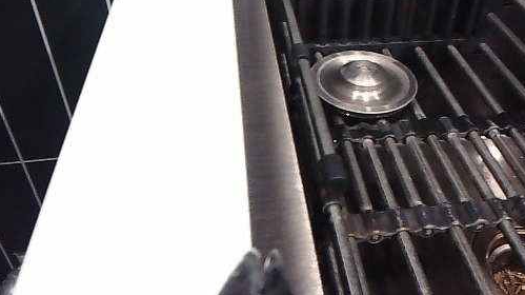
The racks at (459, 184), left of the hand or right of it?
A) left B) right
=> B
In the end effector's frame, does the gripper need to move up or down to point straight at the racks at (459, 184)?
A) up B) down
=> B
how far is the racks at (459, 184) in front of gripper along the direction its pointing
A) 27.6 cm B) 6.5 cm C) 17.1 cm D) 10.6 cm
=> C
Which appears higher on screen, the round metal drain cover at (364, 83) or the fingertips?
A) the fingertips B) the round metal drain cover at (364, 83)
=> B
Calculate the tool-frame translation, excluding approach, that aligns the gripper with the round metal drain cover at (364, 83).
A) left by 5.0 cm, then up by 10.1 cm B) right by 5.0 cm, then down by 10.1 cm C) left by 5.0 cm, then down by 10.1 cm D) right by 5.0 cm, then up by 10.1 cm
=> B
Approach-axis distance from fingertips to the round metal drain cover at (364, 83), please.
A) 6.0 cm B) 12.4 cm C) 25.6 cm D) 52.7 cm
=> C
